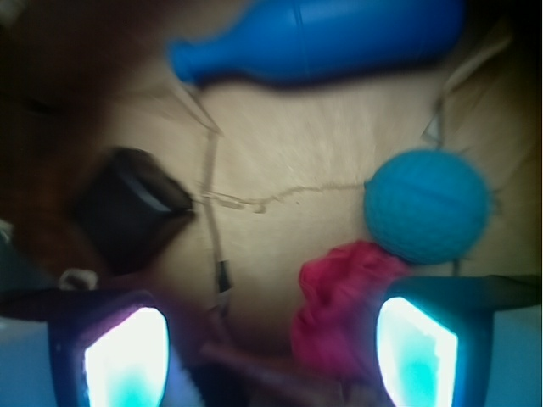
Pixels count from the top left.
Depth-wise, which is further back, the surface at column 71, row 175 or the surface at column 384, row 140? The surface at column 71, row 175.
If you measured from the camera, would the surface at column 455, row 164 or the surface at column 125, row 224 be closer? The surface at column 455, row 164.
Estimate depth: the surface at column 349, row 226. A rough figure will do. 12 cm.
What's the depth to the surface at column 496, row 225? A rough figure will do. 11 cm.
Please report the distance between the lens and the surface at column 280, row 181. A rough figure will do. 13 cm.
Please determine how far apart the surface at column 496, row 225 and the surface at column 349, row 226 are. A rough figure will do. 6 cm.
